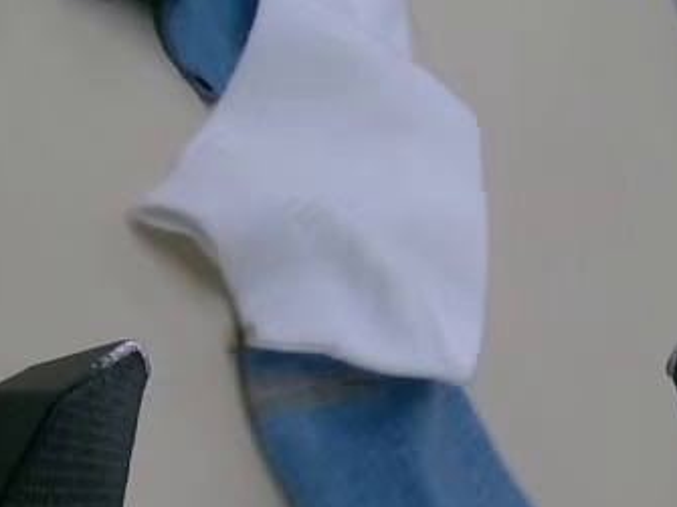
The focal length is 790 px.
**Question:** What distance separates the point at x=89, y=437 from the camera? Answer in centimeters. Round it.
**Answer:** 8

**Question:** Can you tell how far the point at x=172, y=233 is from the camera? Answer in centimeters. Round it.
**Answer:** 19

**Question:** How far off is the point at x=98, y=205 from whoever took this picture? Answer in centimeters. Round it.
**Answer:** 18

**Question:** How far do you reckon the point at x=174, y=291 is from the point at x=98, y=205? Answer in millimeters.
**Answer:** 26

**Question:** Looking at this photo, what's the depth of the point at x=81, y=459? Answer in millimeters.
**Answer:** 80

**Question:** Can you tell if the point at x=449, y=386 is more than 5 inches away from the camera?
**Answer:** yes

